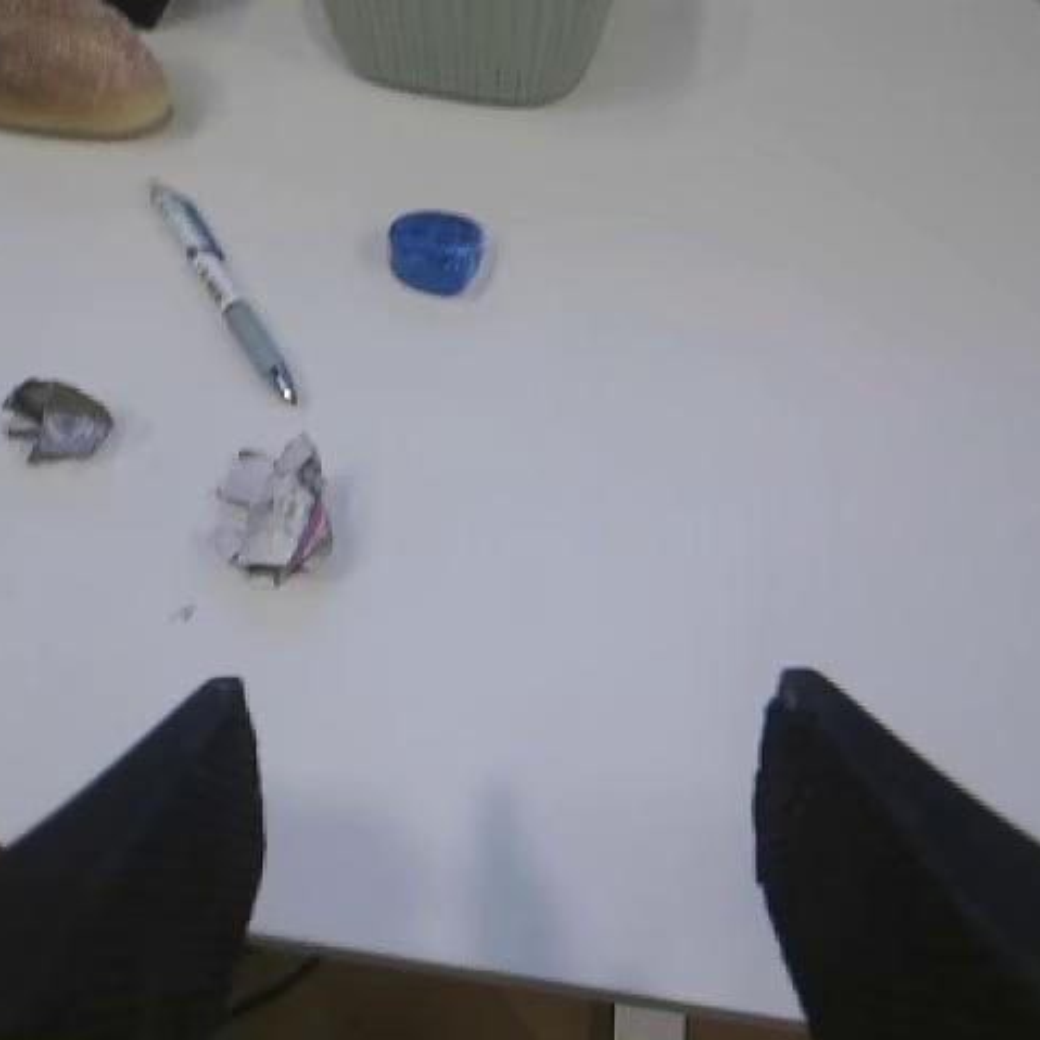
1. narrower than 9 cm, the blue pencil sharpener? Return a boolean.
True
